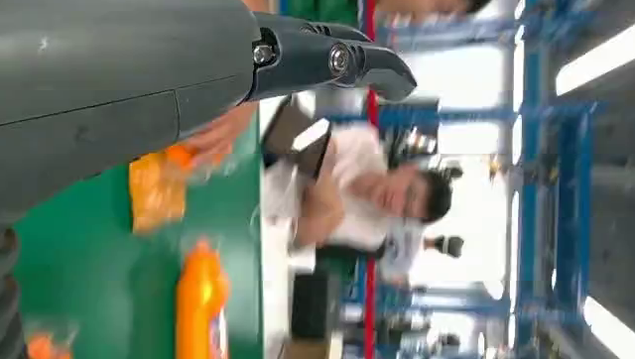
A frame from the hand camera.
Give me the depth of point (371, 197). Reply in plain English. -> The range from the camera to point (371, 197) is 4.4 ft.
Give me the depth of point (135, 173). Reply in plain English. -> The range from the camera to point (135, 173) is 1.7 ft.
Give me the depth of point (372, 188). Reply in plain English. -> The range from the camera to point (372, 188) is 4.4 ft.
Give me the depth of point (379, 184). Reply in plain English. -> The range from the camera to point (379, 184) is 4.4 ft.
